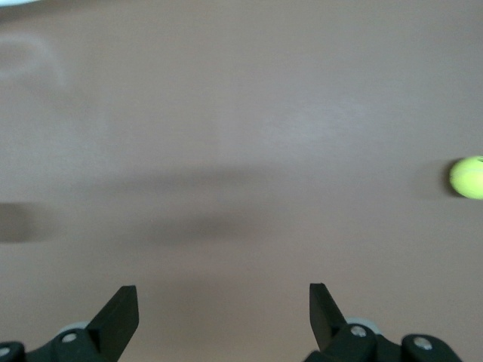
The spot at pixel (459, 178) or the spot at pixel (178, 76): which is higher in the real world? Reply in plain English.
Of the spot at pixel (459, 178) and the spot at pixel (178, 76), the spot at pixel (459, 178) is higher.
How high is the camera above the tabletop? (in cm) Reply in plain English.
The camera is 51.1 cm above the tabletop.
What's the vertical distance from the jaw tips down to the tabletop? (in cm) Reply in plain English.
To bring its tips level with the tabletop, the hand must descend 35.7 cm.
